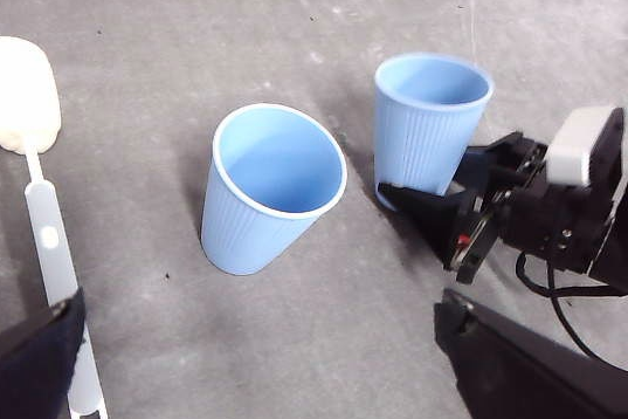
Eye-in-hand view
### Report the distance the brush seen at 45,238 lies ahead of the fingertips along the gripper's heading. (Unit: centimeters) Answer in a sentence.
Looking down the gripper's axis, the fingertips are behind the brush seen at 45,238 by 19.3 cm.

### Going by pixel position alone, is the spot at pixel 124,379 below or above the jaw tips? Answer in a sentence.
The spot at pixel 124,379 appears below the jaw tips in the image.

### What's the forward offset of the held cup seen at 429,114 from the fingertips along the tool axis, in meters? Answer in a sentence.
Moving straight along its axis, the tool tip reaches the level of the held cup seen at 429,114 after 0.250 m.

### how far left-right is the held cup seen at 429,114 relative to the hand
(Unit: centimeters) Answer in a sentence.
With respect to the gripper tips, the lateral displacement of the held cup seen at 429,114 is 11.5 cm right.

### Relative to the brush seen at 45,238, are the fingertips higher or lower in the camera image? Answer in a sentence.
In the camera image, the fingertips appear lower than the brush seen at 45,238.

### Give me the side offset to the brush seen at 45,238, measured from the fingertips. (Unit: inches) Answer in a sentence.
Lining my fingers up with the brush seen at 45,238 takes a sideways move of 5.4 in left.

